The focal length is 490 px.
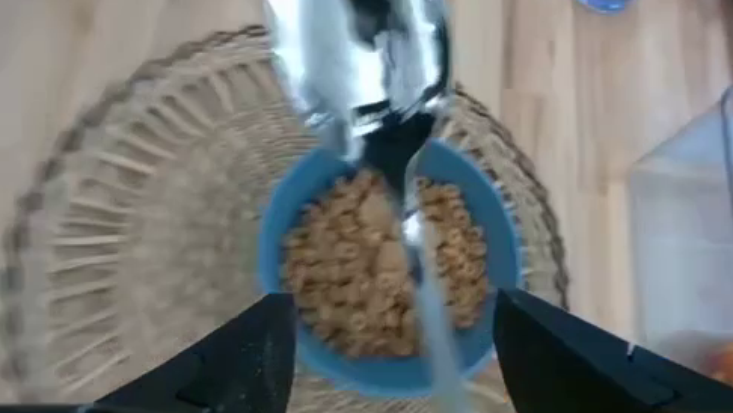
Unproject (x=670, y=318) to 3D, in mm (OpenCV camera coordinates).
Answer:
(234, 87, 380)

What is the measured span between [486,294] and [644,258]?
0.568 ft

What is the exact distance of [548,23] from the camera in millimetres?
445

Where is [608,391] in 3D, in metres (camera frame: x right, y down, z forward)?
(0.033, 0.025, 0.067)

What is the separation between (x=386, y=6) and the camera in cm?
11.8

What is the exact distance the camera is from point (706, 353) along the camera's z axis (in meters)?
0.371

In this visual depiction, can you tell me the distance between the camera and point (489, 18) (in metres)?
0.432

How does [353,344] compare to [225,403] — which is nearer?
[225,403]

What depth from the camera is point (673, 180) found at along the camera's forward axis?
0.420m

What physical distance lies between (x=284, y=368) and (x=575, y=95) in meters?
0.408

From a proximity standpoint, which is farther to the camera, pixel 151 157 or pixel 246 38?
pixel 246 38

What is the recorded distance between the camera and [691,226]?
409mm

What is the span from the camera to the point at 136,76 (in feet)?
1.136

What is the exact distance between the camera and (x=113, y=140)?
1.079 feet

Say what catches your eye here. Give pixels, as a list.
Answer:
- orange-handled spoon [427, 299]

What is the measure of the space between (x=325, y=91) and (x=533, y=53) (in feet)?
1.181

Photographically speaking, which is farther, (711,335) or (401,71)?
(711,335)

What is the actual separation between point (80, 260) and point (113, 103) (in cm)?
11.1
